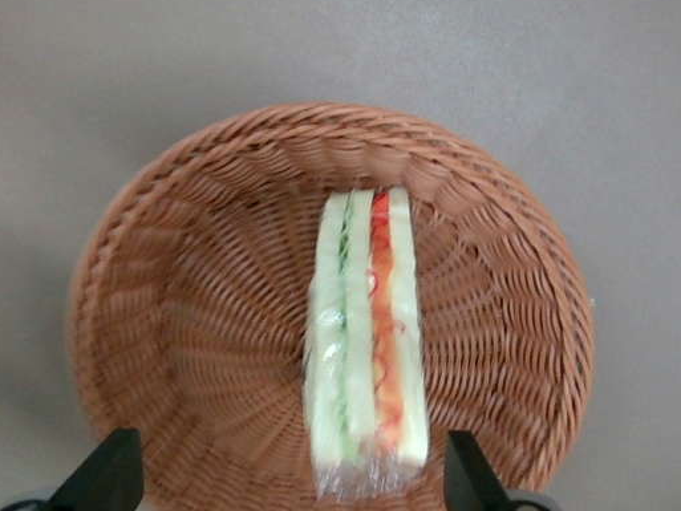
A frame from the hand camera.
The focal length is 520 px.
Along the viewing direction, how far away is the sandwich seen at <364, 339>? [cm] By my estimate, the sandwich seen at <364, 339> is 23.7 cm from the camera.
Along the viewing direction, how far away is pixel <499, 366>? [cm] By my estimate, pixel <499, 366> is 32.5 cm from the camera.
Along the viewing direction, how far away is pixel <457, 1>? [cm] By my estimate, pixel <457, 1> is 28.2 cm from the camera.
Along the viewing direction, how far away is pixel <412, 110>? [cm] By my estimate, pixel <412, 110> is 29.8 cm from the camera.
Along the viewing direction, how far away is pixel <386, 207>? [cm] By my estimate, pixel <386, 207> is 28.3 cm from the camera.
